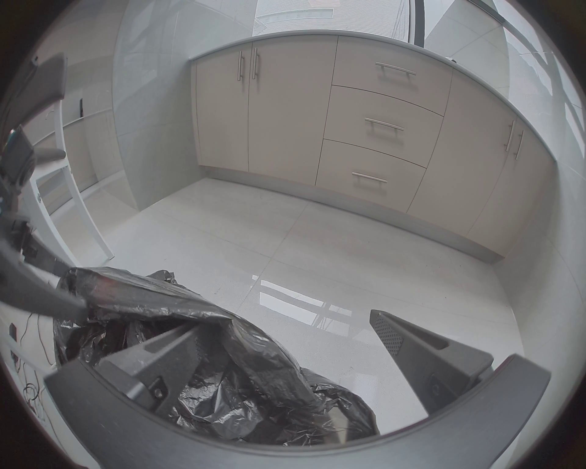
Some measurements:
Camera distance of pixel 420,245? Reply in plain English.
Looks like 64.6 centimeters.
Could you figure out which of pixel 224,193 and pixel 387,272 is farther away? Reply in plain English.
The farther one is pixel 224,193.
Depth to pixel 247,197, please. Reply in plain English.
I'd estimate 81.7 centimeters.
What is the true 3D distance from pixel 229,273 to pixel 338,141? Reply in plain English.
Roughly 63.8 centimeters in a straight line.
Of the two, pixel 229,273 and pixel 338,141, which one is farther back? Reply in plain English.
Pixel 338,141 is farther.
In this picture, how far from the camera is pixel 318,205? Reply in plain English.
Close to 82.3 centimeters.
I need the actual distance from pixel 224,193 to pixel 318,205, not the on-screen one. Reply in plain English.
Roughly 53.0 centimeters in a straight line.
